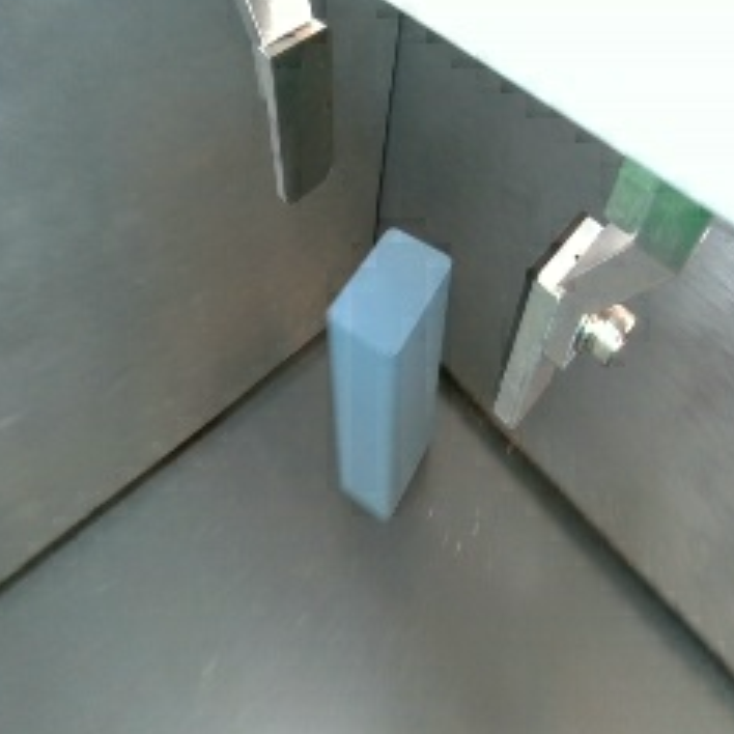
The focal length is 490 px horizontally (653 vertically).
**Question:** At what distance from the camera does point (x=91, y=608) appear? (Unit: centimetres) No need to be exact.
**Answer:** 24 cm

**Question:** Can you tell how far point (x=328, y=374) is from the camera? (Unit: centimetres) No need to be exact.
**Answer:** 31 cm

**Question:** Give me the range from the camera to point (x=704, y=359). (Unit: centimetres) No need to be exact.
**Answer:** 22 cm

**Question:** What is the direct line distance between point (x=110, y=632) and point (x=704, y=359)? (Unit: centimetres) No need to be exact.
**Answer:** 30 cm

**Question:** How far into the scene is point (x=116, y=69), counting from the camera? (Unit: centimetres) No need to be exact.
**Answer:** 25 cm

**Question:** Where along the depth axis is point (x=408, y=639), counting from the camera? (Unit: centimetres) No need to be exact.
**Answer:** 23 cm

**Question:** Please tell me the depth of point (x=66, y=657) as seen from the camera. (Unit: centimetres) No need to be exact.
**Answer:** 23 cm

